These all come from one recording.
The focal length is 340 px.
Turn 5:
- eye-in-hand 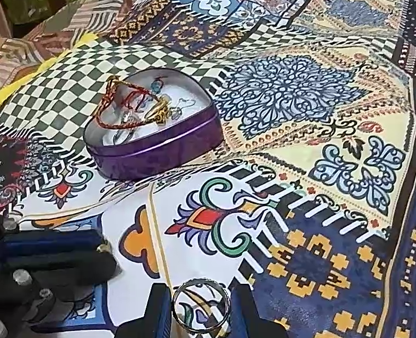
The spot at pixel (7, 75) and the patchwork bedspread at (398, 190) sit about 89.9 cm from each other.
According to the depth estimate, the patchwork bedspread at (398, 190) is 18.2 cm from the camera.
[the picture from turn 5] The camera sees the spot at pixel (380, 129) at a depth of 20.2 cm.
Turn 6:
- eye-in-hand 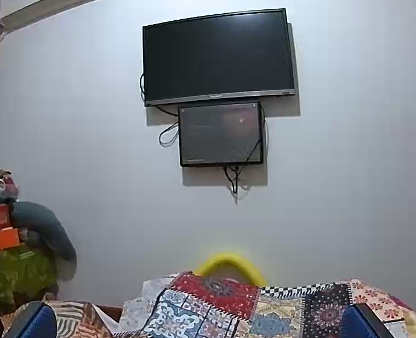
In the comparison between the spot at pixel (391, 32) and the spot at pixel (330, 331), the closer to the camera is the spot at pixel (330, 331).
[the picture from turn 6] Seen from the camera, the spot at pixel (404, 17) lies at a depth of 141.5 cm.
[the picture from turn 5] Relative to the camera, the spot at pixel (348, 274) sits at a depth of 14.8 cm.
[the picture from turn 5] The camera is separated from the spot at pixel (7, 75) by 75.9 cm.
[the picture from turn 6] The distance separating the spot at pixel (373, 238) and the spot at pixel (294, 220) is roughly 41.2 cm.
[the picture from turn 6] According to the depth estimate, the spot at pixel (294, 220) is 157.4 cm from the camera.
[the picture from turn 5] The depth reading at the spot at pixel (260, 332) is 8.6 cm.
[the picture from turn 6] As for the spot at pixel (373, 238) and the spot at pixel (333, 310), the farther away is the spot at pixel (373, 238).
